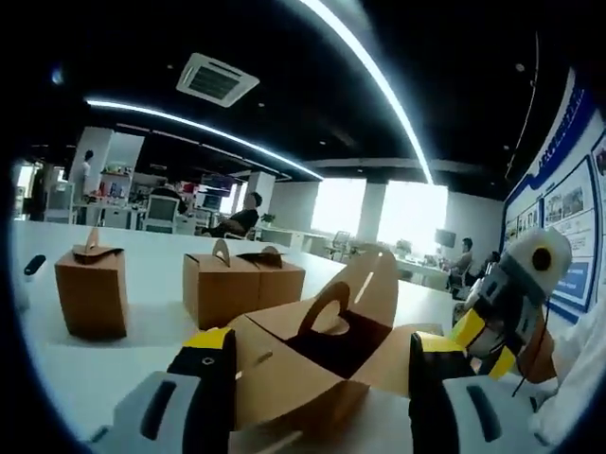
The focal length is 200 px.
From where the picture was taken, the spot at pixel column 317, row 219 is about 5.4 meters away.
The range offset of the spot at pixel column 365, row 164 beyond the spot at pixel column 332, row 88 is 2.2 meters.
The distance from the camera to the spot at pixel column 432, row 214 is 3.9 meters.
The spot at pixel column 438, row 216 and the spot at pixel column 317, row 219 sit about 3.1 meters from each other.
Of the spot at pixel column 439, row 244 and the spot at pixel column 323, row 170, the camera is closer to the spot at pixel column 439, row 244.
The spot at pixel column 438, row 216 has a depth from the camera of 3.8 meters.
As the crow flies, the spot at pixel column 365, row 164 to the spot at pixel column 432, row 214 is 1.9 meters.
